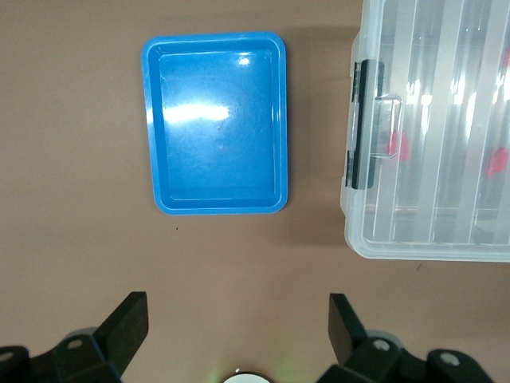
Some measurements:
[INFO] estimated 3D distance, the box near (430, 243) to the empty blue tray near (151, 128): 528 mm
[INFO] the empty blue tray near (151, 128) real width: 266 mm
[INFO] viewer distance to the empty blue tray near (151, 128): 584 mm
